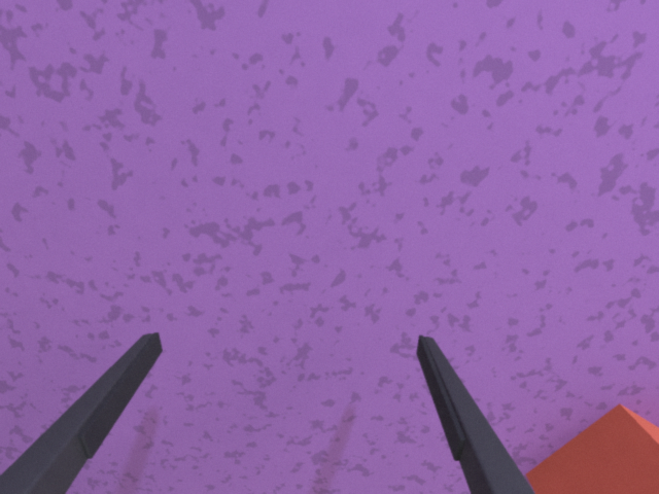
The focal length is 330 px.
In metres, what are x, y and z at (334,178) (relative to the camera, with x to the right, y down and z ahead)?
(0.002, -0.023, 0.115)

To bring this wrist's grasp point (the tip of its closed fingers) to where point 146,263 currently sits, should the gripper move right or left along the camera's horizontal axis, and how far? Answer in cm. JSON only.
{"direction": "left", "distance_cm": 5.8}

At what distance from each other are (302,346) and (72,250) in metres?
0.096

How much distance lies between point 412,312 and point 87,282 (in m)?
0.130

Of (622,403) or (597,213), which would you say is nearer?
(597,213)

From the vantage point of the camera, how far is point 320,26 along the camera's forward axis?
9.8cm

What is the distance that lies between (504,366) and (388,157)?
0.341 ft

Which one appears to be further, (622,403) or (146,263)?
(622,403)

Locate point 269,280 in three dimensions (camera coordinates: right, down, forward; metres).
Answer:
(-0.023, 0.013, 0.130)

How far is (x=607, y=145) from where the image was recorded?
0.109 meters

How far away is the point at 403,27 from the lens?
9.8cm

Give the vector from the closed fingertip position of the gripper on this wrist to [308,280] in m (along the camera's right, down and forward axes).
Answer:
(0.004, -0.017, 0.026)

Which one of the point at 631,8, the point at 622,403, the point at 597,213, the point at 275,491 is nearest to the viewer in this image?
the point at 631,8

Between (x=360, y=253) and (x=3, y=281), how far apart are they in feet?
0.463

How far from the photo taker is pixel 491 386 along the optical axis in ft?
0.487

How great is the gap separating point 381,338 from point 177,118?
0.111 metres

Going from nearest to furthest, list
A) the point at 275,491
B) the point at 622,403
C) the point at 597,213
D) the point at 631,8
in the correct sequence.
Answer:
the point at 631,8 → the point at 597,213 → the point at 622,403 → the point at 275,491

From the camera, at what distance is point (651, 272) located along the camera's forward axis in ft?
0.413

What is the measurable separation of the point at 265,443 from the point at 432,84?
0.171 meters

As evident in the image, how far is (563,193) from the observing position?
115 millimetres

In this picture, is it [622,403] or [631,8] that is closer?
[631,8]

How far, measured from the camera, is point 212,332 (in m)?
0.140

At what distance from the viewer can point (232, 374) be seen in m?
0.148

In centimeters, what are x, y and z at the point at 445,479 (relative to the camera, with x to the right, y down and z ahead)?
(6.0, 12.0, 17.2)

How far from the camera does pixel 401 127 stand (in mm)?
108

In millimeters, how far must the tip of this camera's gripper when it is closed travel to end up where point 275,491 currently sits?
127

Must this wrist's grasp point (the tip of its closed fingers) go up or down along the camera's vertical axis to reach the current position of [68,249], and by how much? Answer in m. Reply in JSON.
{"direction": "up", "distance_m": 0.029}
